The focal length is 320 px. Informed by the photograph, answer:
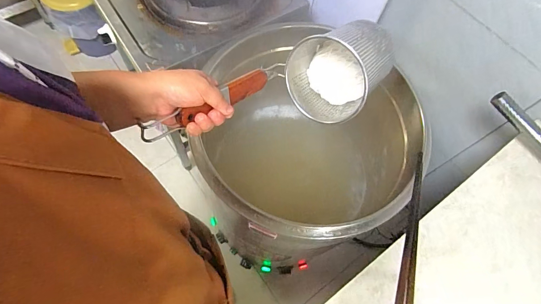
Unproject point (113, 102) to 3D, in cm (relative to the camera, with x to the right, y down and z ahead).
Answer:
(-16.9, -5.3, 34.2)

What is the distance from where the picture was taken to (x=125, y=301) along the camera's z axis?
0.161m

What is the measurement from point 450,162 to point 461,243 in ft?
1.533

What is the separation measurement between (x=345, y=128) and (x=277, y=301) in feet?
2.494

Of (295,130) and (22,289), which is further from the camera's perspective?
(295,130)

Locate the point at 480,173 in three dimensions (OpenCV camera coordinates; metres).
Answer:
(0.434, 0.044, 0.669)

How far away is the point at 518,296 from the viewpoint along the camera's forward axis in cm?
58.9

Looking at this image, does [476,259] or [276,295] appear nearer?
[476,259]

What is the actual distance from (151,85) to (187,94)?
0.039 m

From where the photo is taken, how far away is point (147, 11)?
905 mm

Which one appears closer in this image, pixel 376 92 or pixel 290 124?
pixel 376 92

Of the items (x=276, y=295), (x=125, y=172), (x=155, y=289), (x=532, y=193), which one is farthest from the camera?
(x=276, y=295)

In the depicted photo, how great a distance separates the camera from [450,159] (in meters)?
1.019

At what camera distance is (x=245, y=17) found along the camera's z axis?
2.981 ft

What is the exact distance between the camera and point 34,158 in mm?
155

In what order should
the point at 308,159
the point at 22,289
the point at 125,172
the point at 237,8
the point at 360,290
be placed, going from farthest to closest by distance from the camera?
1. the point at 308,159
2. the point at 237,8
3. the point at 360,290
4. the point at 125,172
5. the point at 22,289

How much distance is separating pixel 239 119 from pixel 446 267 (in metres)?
0.695

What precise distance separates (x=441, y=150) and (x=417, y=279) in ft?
1.881

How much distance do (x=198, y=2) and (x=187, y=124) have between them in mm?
593

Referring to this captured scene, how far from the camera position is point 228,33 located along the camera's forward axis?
87.5cm

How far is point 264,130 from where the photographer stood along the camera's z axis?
1.040 metres

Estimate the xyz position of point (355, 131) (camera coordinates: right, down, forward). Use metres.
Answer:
(0.251, -0.060, 0.952)

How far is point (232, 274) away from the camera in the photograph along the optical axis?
1263 millimetres
